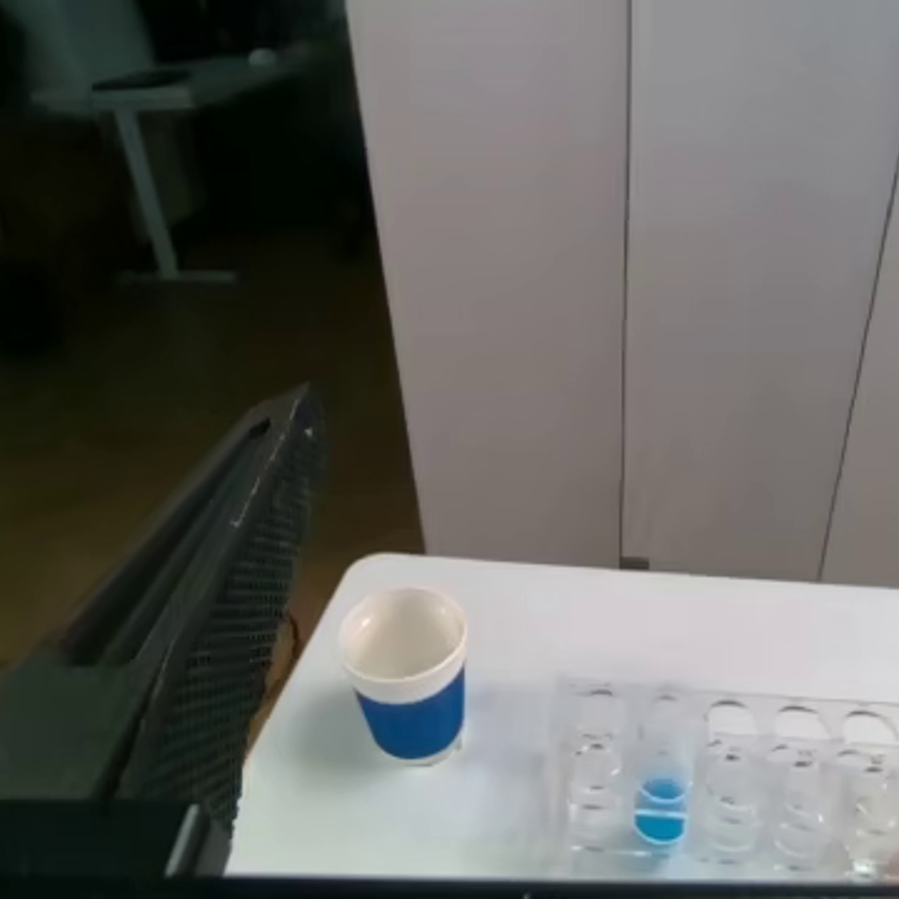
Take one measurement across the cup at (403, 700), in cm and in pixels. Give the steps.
Real size ≈ 10.8 cm
Edges: (403, 588), (403, 762)
Apparent size = 762 − 588 = 174 px
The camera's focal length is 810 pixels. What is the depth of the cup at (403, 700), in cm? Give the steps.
Distance = focal length × real size / apparent size = 810 × 10.8 / 174 = 50.3 cm
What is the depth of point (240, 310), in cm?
312.1
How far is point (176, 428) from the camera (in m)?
2.42
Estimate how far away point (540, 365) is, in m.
1.36
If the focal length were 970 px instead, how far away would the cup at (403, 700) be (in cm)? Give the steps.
Distance = focal length × real size / apparent size = 970 × 10.8 / 174 = 60.2 cm
